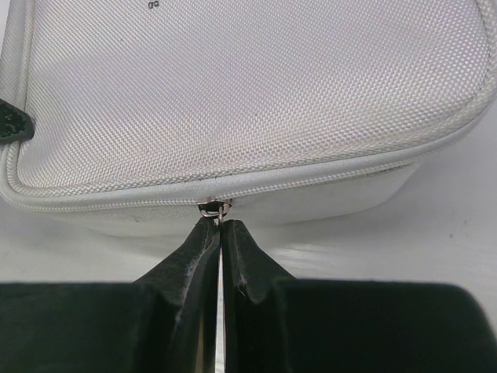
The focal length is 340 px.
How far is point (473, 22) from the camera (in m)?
0.128
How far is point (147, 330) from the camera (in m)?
0.038
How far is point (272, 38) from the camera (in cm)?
15.1
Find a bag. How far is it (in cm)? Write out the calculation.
Pixel: (275, 106)
Edges: (32, 117), (480, 117)
Span in pixels = 480 − 32 = 448 px
Actual span ≈ 19.7 cm
Distance from the camera = focal length × actual span / span in pixels = 340 × 19.7 / 448 = 15.0 cm
